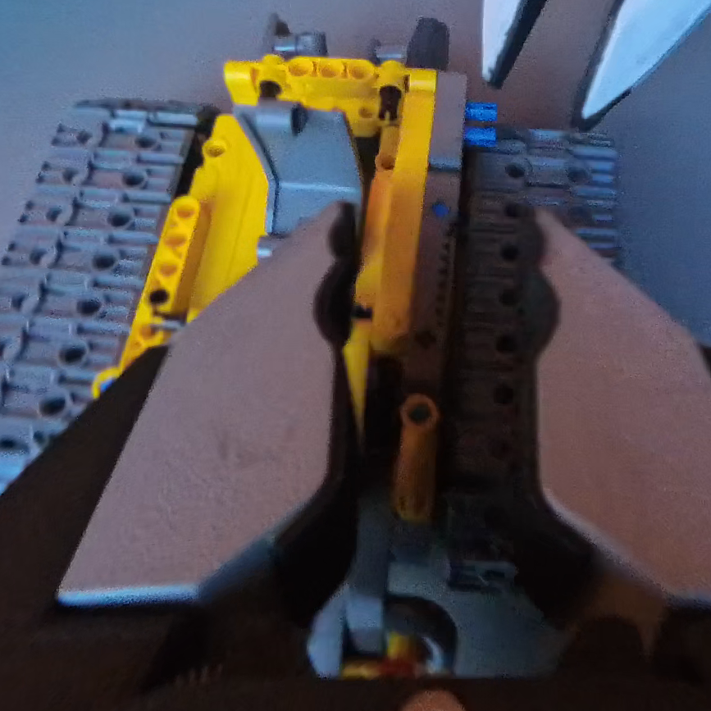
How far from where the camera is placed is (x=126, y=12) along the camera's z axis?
0.26 metres

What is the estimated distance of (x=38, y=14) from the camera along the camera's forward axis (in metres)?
0.27

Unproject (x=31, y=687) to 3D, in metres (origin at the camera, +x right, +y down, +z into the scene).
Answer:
(-0.026, 0.027, 0.064)

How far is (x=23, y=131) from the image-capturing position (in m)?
0.25

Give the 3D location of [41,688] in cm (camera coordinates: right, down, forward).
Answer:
(-2.6, 2.7, 6.4)

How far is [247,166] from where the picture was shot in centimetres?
17.0

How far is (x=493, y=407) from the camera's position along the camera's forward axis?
140 millimetres

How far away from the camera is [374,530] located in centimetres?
13.5

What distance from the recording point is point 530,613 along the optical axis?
177mm

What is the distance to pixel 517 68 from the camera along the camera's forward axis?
0.23 metres

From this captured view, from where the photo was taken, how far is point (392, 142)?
16.1 cm
